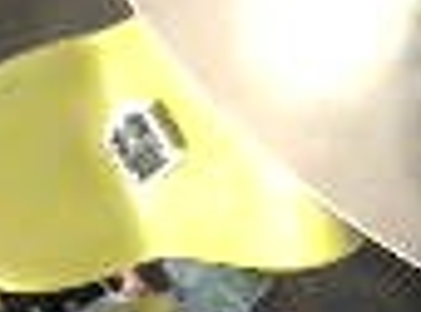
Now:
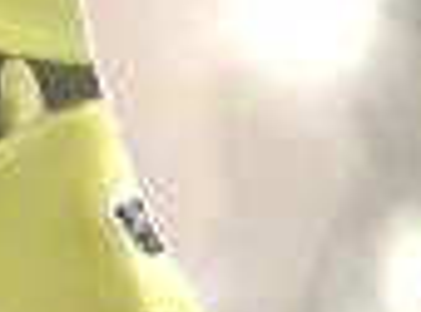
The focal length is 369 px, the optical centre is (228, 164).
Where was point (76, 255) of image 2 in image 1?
[76, 181]
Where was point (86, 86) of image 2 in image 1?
hidden
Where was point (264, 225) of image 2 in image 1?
out of view
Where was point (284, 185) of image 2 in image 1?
out of view
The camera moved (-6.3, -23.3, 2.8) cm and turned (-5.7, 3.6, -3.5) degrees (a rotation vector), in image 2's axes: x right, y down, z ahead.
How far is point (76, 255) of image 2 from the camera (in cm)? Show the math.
Same point in image 1: (76, 181)
Lens distortion: too large to triangulate
Estimated depth: about 67.4 cm
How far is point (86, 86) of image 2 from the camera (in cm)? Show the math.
Same point in image 1: hidden, so can't triangulate
Estimated depth: about 136.2 cm
